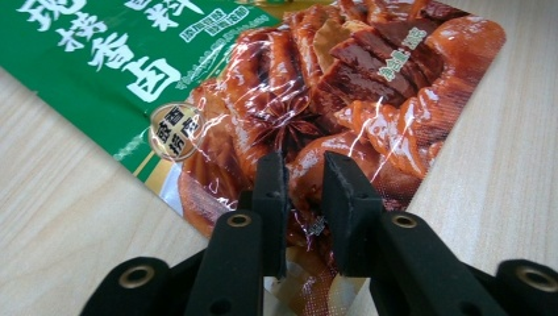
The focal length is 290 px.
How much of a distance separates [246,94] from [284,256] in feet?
0.239

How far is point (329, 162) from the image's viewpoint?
0.088 meters

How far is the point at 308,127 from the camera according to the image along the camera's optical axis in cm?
11.6

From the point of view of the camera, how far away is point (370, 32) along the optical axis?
0.471ft

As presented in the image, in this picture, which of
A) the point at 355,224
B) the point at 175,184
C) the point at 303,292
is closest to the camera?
the point at 355,224

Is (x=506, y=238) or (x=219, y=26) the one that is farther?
(x=219, y=26)

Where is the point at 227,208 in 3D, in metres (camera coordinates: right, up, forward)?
(-0.019, -0.019, 0.106)

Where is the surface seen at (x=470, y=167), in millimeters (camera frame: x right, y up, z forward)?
(80, -4, 118)

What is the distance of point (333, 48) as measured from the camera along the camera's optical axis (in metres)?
0.135

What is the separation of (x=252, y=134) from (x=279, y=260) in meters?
0.055

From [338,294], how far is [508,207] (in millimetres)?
76

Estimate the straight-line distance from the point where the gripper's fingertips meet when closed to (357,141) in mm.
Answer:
26

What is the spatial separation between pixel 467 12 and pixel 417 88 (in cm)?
6.4

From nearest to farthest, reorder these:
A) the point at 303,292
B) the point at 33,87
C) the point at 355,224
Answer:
1. the point at 355,224
2. the point at 303,292
3. the point at 33,87

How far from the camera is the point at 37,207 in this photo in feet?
0.385

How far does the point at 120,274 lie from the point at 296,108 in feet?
0.285

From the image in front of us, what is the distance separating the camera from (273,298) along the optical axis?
0.306ft

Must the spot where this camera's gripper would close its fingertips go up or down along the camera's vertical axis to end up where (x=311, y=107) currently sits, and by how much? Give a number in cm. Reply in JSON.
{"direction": "up", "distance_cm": 2.9}

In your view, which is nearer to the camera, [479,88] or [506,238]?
[506,238]

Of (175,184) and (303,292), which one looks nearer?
(303,292)

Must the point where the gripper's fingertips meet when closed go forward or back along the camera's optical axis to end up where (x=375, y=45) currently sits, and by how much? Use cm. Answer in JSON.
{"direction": "forward", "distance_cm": 2.5}

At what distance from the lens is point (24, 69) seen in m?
0.141

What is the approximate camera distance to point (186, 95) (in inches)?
4.94

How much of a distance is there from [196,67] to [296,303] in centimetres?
10.6

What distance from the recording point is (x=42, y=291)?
0.103 meters

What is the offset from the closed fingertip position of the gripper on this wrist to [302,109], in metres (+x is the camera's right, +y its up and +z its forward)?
(0.000, 0.028, 0.006)

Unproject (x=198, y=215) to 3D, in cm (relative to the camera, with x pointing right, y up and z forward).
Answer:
(-3.2, -2.2, 11.1)
